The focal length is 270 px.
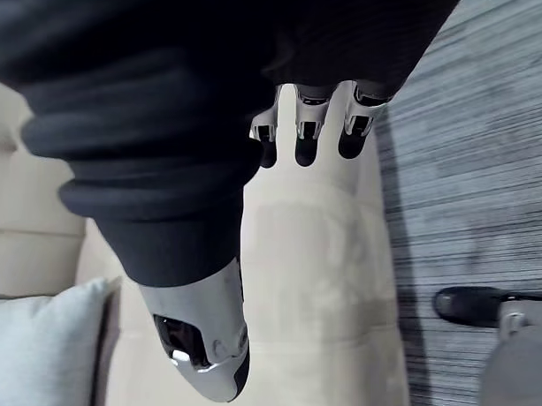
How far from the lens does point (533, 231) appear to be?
0.453 meters

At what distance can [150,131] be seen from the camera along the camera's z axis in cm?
4.5

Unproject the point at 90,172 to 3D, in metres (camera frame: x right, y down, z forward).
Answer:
(-0.034, -0.006, 0.050)

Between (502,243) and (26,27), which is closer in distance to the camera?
(26,27)

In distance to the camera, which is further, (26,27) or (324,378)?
(324,378)

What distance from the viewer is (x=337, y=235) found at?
355 millimetres

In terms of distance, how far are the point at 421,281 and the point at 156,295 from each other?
570 mm

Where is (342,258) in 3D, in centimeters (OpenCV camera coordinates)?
(9.5, 7.3, 35.0)

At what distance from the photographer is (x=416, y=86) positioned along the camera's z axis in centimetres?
63.2

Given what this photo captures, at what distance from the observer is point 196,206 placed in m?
0.054

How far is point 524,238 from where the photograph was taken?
45.6 centimetres

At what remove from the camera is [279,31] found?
5.1 centimetres

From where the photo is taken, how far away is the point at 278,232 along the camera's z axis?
0.289 m

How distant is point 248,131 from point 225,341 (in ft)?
0.183

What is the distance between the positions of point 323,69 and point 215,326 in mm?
72

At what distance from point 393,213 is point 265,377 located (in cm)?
44.6

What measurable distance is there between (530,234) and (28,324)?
34.12 inches

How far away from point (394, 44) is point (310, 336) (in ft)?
0.882

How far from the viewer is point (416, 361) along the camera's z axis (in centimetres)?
48.7

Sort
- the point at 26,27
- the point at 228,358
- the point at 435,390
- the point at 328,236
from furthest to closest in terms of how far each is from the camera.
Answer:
the point at 435,390, the point at 328,236, the point at 228,358, the point at 26,27

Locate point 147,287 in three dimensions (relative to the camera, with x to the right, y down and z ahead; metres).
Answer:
(-0.030, 0.020, 0.062)

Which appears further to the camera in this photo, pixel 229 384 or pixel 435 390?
pixel 435 390

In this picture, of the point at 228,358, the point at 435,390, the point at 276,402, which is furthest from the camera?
the point at 435,390
